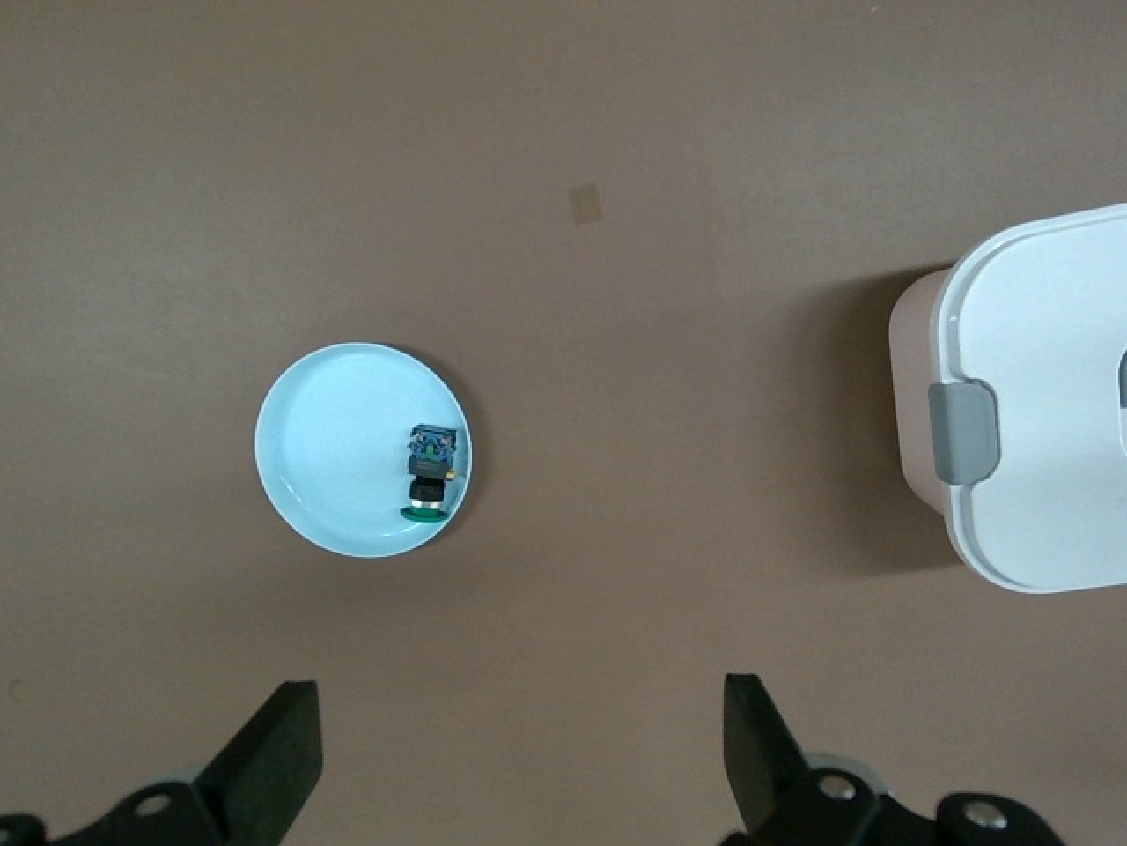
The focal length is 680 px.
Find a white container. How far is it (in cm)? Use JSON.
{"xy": [1008, 342], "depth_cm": 41.4}
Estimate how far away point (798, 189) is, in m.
0.546
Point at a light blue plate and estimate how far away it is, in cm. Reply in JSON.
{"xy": [338, 415], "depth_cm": 58.6}
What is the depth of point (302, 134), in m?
0.550
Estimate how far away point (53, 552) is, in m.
0.617
